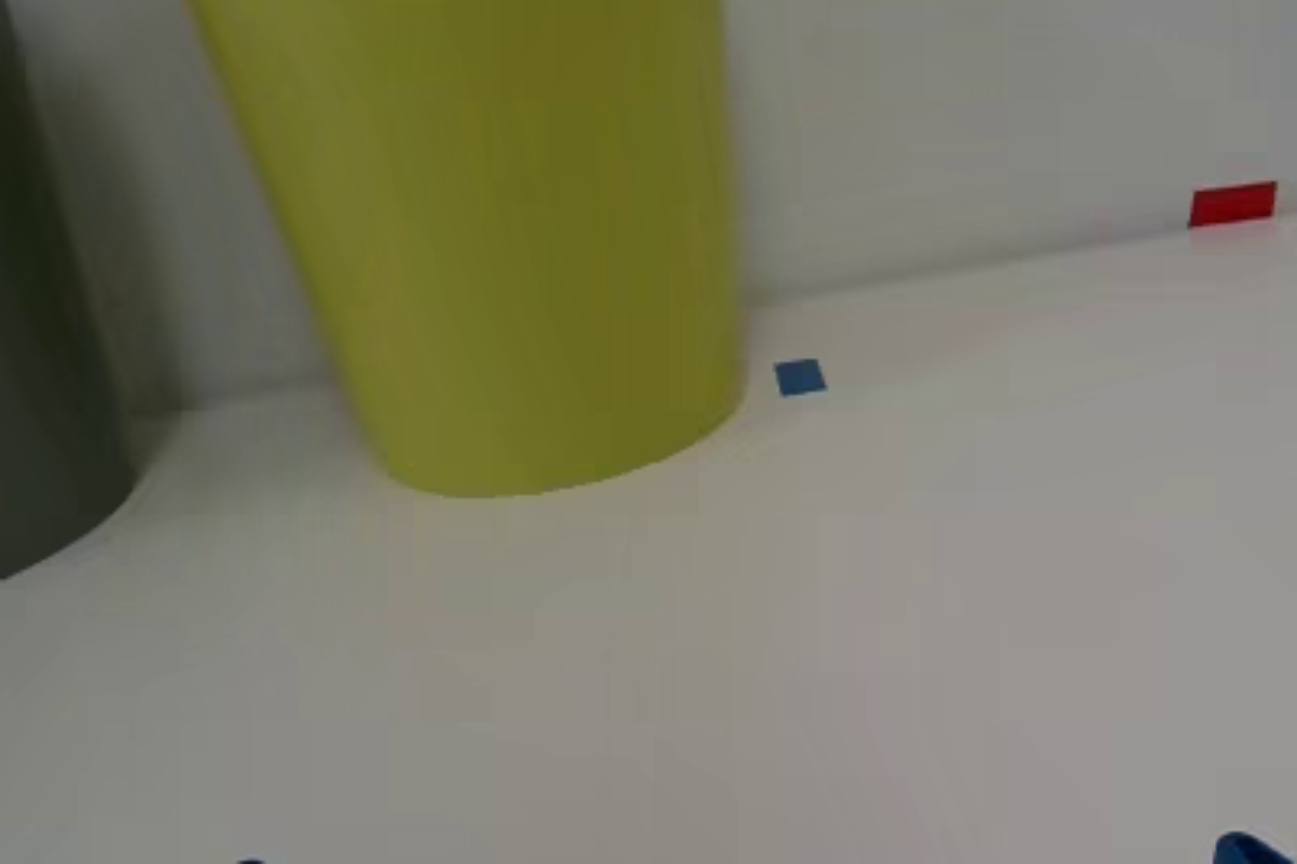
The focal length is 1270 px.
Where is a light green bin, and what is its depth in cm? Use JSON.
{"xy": [496, 111], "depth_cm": 40.2}
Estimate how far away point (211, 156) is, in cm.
57.0
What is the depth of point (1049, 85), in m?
0.60
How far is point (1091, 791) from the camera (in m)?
0.29
